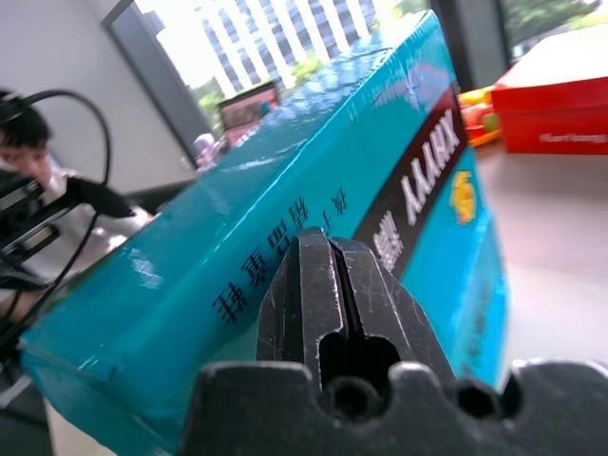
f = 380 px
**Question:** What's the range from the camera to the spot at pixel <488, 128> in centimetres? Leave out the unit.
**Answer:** 50.0

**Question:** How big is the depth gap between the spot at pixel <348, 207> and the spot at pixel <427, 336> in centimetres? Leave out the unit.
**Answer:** 6.2

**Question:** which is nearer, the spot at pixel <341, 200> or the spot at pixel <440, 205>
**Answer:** spot at pixel <341, 200>

